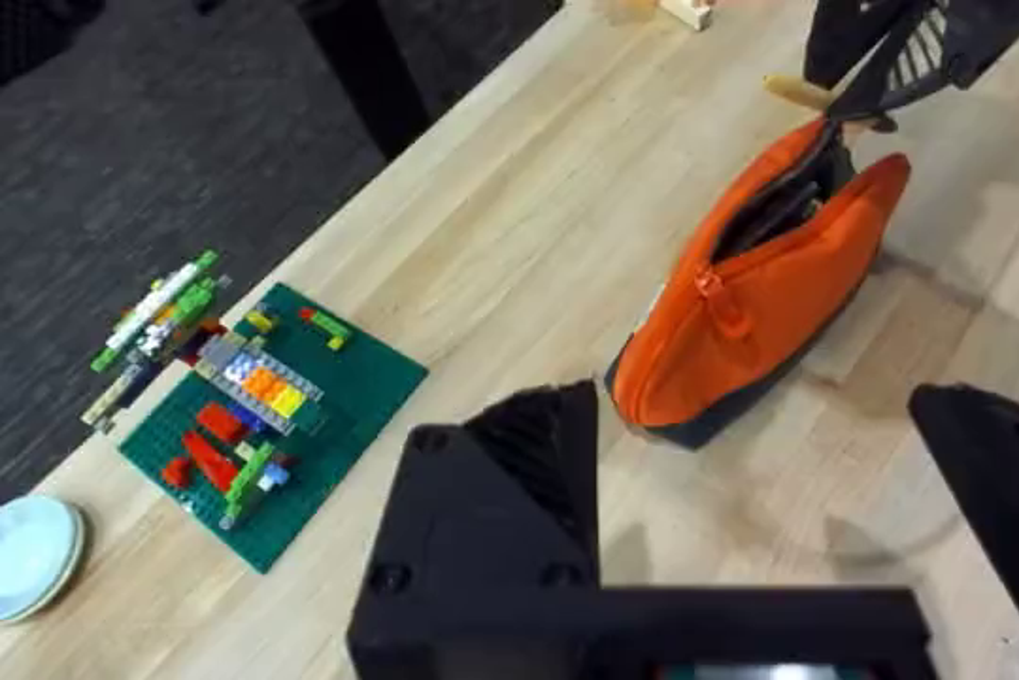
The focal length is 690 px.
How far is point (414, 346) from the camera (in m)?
0.49
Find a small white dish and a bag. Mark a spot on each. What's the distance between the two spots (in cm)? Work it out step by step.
Small white dish: pixel (29, 556), depth ~ 44.3 cm
Bag: pixel (755, 322), depth ~ 38.0 cm
Offset across the image ~ 47.8 cm
Depth offset = 44.3 - 38.0 = 6.3 cm
Straight-line distance = sqrt(offset across the image**2 + depth offset**2) = sqrt(47.8**2 + 6.3**2) = 48.2 cm
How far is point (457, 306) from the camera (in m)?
0.50
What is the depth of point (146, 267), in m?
1.82
